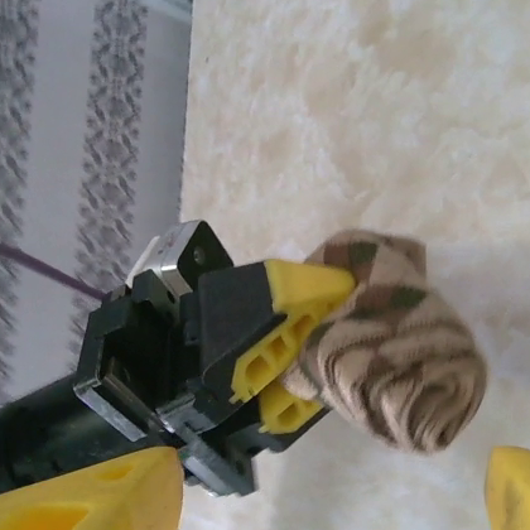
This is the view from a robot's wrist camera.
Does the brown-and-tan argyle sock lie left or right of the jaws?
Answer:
right
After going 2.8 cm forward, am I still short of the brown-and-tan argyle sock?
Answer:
yes
